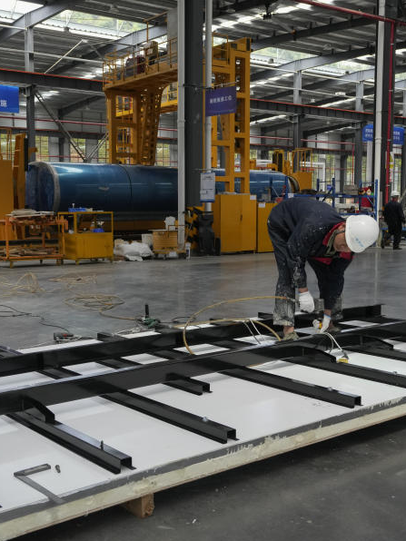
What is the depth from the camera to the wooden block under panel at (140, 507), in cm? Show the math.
Edge pixels: (123, 506), (154, 496)
Real span across the view ≈ 11.8 cm
Span in pixels = √((154 − 123)² + (506 − 496)²) = 33 px
Focal length ≈ 600 px
Depth = focal length × real span / span in pixels = 600 × 11.8 / 33 = 214.5 cm
